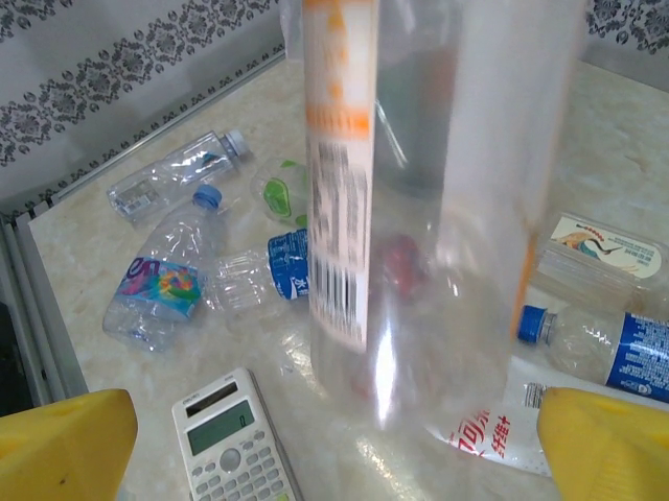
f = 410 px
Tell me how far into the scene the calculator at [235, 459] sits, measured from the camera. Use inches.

It's 13.3 in away.

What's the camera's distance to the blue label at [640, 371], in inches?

Maybe 11.1 in.

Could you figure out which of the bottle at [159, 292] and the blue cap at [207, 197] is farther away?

The farther one is the blue cap.

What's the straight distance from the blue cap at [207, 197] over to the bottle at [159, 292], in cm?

Somewhere around 13.4 cm.

